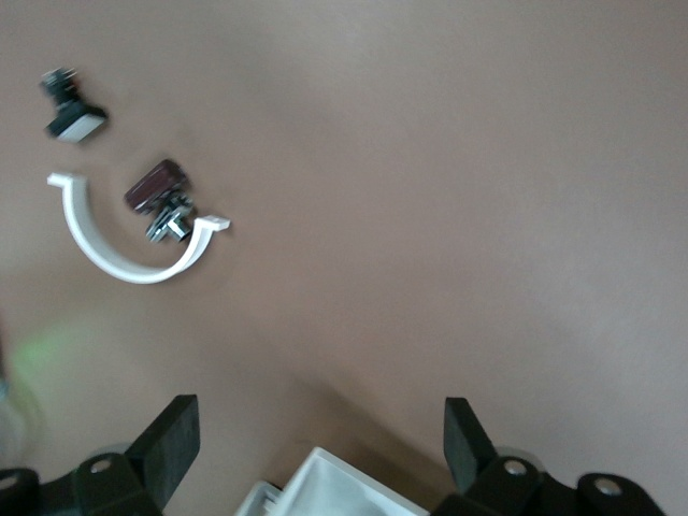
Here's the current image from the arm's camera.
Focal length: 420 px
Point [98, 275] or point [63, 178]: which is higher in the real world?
Point [63, 178].
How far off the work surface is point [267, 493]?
16 millimetres.
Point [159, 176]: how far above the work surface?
23 millimetres.
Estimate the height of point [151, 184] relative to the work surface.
24 millimetres.
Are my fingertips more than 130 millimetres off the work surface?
Yep.
